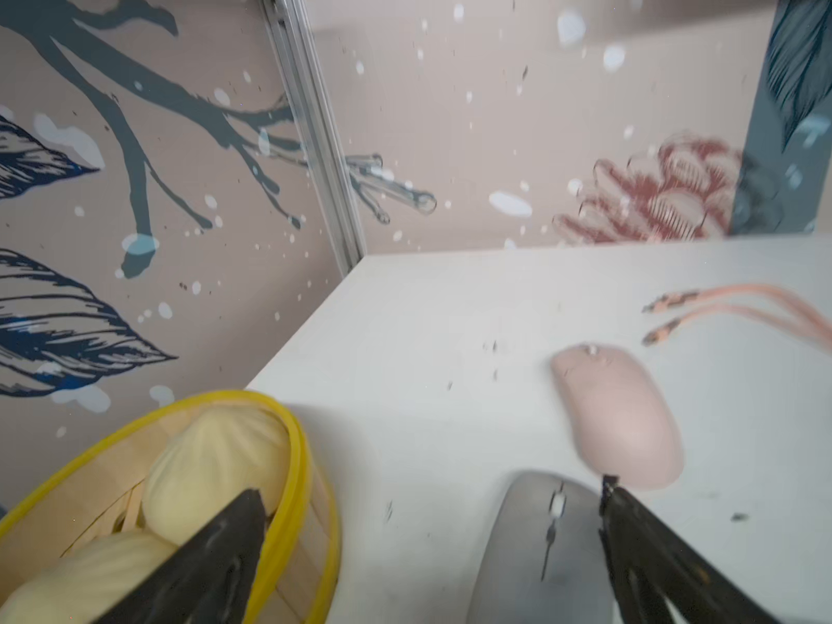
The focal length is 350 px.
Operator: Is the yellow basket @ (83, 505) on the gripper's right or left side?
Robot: Left.
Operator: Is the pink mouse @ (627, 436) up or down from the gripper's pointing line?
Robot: Down.
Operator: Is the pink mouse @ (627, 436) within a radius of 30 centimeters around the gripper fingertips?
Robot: Yep.
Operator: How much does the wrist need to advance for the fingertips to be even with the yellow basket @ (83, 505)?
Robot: 7 centimeters.
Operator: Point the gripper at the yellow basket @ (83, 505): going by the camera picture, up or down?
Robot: Down.
